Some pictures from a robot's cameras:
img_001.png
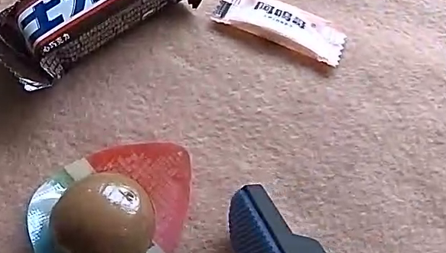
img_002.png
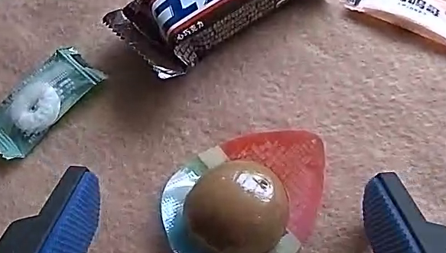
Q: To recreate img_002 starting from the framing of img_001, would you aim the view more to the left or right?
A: left
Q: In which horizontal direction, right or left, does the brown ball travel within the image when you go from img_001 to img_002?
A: right
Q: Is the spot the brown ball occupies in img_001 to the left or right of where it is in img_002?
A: left
